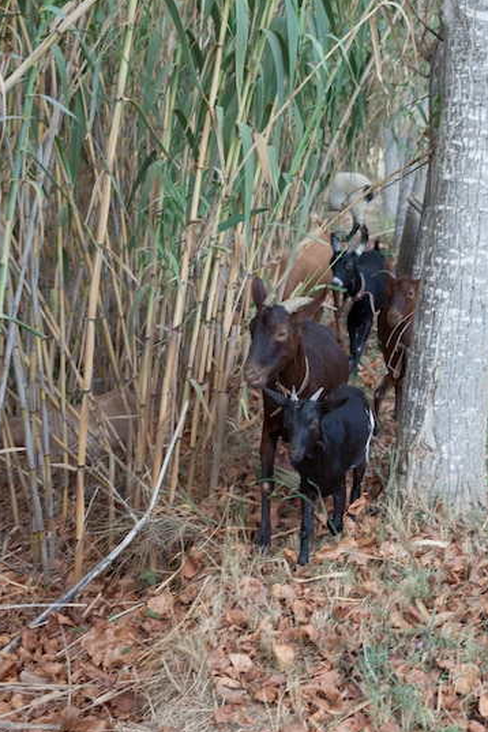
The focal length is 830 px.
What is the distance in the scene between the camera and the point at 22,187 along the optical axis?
281 cm

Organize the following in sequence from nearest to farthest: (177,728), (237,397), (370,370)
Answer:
(177,728), (237,397), (370,370)

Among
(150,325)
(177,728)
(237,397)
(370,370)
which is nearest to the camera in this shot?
(177,728)

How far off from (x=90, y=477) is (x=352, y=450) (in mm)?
1250

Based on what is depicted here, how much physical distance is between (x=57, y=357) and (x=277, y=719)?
2.44 metres

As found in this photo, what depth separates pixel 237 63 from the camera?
245 cm

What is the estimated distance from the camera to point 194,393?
3.49 meters

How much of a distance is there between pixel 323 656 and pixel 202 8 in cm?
208

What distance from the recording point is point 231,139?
2871 millimetres

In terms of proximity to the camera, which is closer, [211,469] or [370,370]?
[211,469]

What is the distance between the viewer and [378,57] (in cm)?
267

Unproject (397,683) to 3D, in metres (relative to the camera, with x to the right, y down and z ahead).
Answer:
(0.44, 0.91, 2.40)

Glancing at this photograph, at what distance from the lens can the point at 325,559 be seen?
9.77 feet

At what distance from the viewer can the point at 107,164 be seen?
8.30ft

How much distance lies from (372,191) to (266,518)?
1529 mm

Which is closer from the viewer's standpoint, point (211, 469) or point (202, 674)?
point (202, 674)

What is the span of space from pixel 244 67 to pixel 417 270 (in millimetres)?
1229

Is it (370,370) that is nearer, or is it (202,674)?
(202,674)

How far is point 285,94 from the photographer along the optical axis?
2.98 metres

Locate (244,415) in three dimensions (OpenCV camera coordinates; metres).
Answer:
(0.00, 0.22, 3.79)

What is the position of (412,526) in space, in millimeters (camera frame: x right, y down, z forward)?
(615, 588, 3052)

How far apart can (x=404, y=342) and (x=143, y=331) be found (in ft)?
4.29

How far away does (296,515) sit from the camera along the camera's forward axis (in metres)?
3.45
